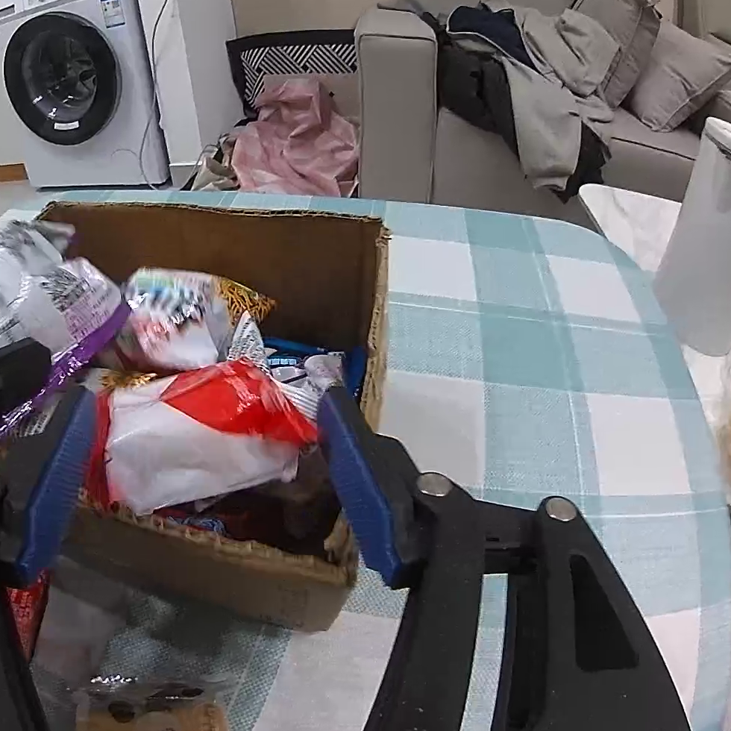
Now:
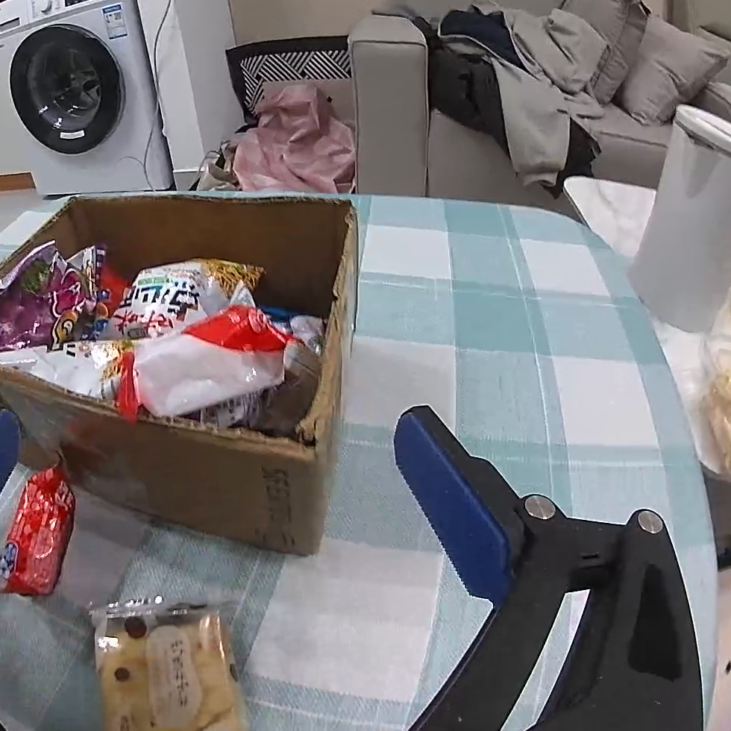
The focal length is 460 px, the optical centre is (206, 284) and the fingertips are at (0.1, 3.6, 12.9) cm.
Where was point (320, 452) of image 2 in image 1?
[353, 571]
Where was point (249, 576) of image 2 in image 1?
[250, 653]
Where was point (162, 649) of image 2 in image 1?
out of view
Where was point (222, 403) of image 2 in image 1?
[219, 493]
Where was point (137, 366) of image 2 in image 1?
[110, 447]
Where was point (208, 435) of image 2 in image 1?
[210, 549]
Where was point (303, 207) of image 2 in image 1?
[324, 225]
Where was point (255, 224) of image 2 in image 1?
[267, 243]
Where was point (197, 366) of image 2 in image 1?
[185, 450]
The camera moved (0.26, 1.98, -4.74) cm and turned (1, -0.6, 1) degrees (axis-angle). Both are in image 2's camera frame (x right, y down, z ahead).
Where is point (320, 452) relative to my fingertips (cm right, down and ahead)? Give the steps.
Match in image 1: (353, 571)
Lens distortion: too large to triangulate
Depth by eye ≈ 14.5 cm
Right of the camera ≈ 3.8 cm
Down from the camera ≈ 5.7 cm
From the fingertips = (right, down, depth) − fingertips = (3.8, 5.7, 14.5) − (0.1, 3.6, 12.9) = (3.7, 2.1, 1.6) cm
Between the fingers? no
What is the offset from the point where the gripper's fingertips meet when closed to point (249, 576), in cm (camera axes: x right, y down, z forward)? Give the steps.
Match in image 1: (250, 653)
Lens distortion: too large to triangulate
Depth by eye ≈ 20.5 cm
Right of the camera ≈ 2.2 cm
Down from the camera ≈ 15.3 cm
From the fingertips = (right, down, depth) − fingertips = (2.2, 15.3, 20.5) − (0.1, 3.6, 12.9) = (2.1, 11.7, 7.6) cm
Between the fingers? no
